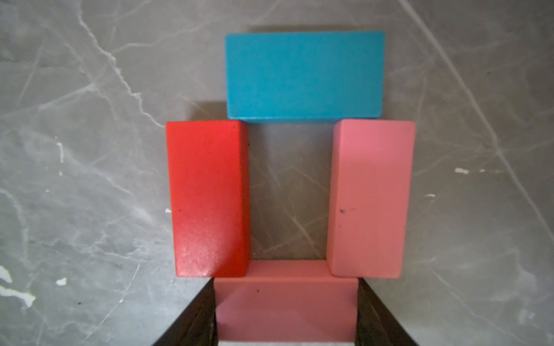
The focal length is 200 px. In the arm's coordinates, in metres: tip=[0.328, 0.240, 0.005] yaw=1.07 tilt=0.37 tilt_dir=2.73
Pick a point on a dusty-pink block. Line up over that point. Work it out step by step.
Dusty-pink block: pixel (284, 302)
Going straight down, the gripper lands at: (284, 285)
Error right in the picture ~ 0.001 m
Error up in the picture ~ 0.003 m
Picture right, in the arm's axes = (cos(yaw), sin(yaw)) = (cos(1.07), sin(1.07)) = (0.480, 0.877)
Picture up, in the arm's axes = (-sin(yaw), cos(yaw)) = (-0.877, 0.480)
Move = error right * picture right + error up * picture up = 0.001 * (0.480, 0.877) + 0.003 * (-0.877, 0.480) = (-0.002, 0.002) m
New position = tip + move = (0.328, 0.240) + (-0.002, 0.002) = (0.326, 0.242) m
Length of the move = sqrt((-0.002)**2 + 0.002**2) = 0.003 m
Lined up already (within 0.02 m)? 0.003 < 0.02, so yes
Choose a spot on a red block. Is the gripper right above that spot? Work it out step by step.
Red block: pixel (208, 197)
Going straight down, the gripper lands at: (284, 285)
Error right in the picture ~ -0.029 m
Error up in the picture ~ 0.043 m
Picture right, in the arm's axes = (cos(yaw), sin(yaw)) = (cos(1.07), sin(1.07)) = (0.480, 0.877)
Picture up, in the arm's axes = (-sin(yaw), cos(yaw)) = (-0.877, 0.480)
Move = error right * picture right + error up * picture up = -0.029 * (0.480, 0.877) + 0.043 * (-0.877, 0.480) = (-0.052, -0.005) m
New position = tip + move = (0.328, 0.240) + (-0.052, -0.005) = (0.276, 0.235) m
Length of the move = sqrt((-0.052)**2 + (-0.005)**2) = 0.052 m
Lined up (within 0.02 m)? 0.052 >= 0.02, so no
